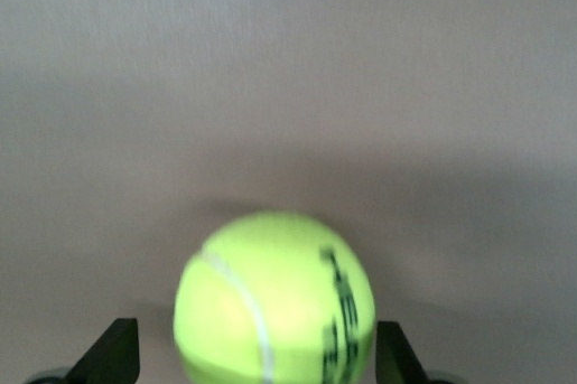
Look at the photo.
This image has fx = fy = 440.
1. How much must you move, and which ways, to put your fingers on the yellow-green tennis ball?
0.6 centimetres right, then 2.2 centimetres up, then 4.0 centimetres back
